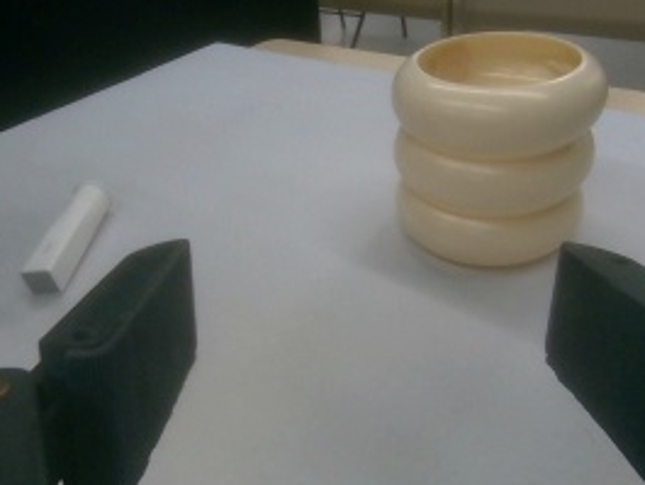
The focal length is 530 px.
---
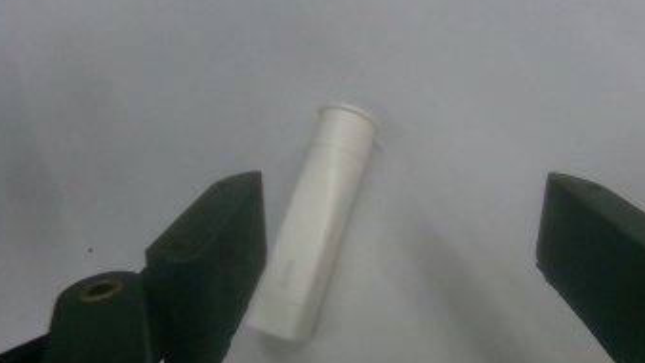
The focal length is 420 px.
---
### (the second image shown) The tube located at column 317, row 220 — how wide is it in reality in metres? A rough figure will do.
That'd be about 0.02 m.

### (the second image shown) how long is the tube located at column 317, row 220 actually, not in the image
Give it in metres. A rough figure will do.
around 0.09 m

